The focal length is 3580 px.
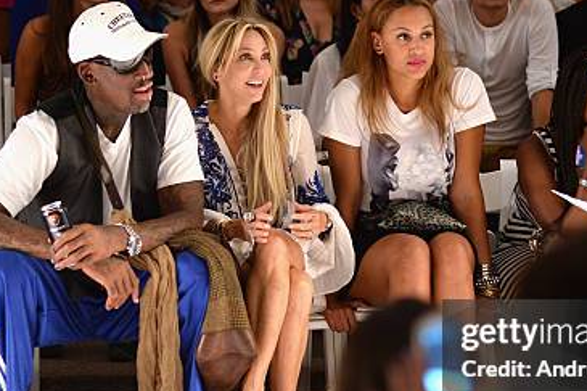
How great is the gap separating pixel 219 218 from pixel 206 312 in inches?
30.1

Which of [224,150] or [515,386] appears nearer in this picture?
[515,386]

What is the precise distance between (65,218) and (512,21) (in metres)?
3.46

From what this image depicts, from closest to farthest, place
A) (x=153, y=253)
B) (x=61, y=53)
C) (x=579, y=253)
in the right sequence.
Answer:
(x=579, y=253) < (x=153, y=253) < (x=61, y=53)

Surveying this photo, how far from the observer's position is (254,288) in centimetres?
917

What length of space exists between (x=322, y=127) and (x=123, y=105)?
0.94m

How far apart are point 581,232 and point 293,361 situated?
20.0 ft

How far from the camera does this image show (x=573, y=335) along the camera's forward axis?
3.24 m

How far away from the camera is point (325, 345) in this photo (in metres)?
10.0

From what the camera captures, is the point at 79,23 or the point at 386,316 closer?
the point at 386,316

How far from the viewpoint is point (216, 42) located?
389 inches

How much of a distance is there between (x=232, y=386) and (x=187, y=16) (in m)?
2.56

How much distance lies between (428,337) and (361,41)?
23.6 ft

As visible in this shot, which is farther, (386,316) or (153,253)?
(153,253)

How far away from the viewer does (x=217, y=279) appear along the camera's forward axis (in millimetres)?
8839

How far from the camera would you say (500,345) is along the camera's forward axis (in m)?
4.04

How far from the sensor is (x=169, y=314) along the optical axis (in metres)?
8.78

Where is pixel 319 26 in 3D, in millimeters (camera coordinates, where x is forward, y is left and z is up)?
(12172, -88, 574)

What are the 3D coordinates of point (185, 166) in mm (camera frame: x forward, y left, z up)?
(9250, 278, 75)

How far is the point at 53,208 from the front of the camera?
28.4ft

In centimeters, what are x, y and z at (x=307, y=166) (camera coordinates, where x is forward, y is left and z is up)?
(974, -4, 8)

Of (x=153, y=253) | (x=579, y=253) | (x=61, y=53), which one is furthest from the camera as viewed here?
(x=61, y=53)

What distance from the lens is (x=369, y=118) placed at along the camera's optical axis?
9.99m
